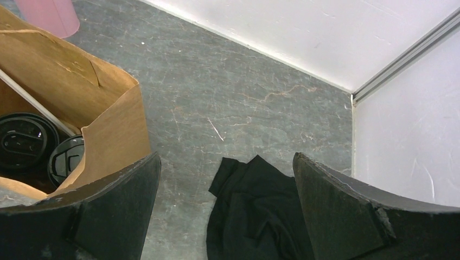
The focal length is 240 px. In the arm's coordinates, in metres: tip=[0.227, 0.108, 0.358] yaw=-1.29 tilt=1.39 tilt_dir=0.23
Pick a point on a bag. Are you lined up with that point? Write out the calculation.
Bag: at (83, 89)
Where the gripper would land if lowered vertically: (182, 223)
Offset right in the image ≈ -0.145 m
Offset up in the image ≈ 0.116 m
Image right, in the arm's axes = (cos(yaw), sin(yaw)) = (cos(-1.29), sin(-1.29)) = (0.277, -0.961)
Image up, in the arm's axes = (-sin(yaw), cos(yaw)) = (0.961, 0.277)
Move = offset right * image right + offset up * image up = -0.145 * (0.277, -0.961) + 0.116 * (0.961, 0.277) = (0.071, 0.171) m
Goal = tip + move = (0.227, 0.108) + (0.071, 0.171) = (0.298, 0.279) m
Length of the move = sqrt(0.071^2 + 0.171^2) = 0.185 m
Lined up (within 0.02 m)? 0.185 >= 0.02, so no
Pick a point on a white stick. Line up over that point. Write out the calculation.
White stick: at (31, 98)
Where the gripper would land if lowered vertically: (182, 223)
Offset right in the image ≈ -0.246 m
Offset up in the image ≈ 0.147 m
Image right, in the arm's axes = (cos(yaw), sin(yaw)) = (cos(-1.29), sin(-1.29)) = (0.277, -0.961)
Image up, in the arm's axes = (-sin(yaw), cos(yaw)) = (0.961, 0.277)
Move = offset right * image right + offset up * image up = -0.246 * (0.277, -0.961) + 0.147 * (0.961, 0.277) = (0.073, 0.277) m
Goal = tip + move = (0.227, 0.108) + (0.073, 0.277) = (0.300, 0.385) m
Length of the move = sqrt(0.073^2 + 0.277^2) = 0.286 m
Lined up before moving (within 0.02 m)? 0.286 >= 0.02, so no
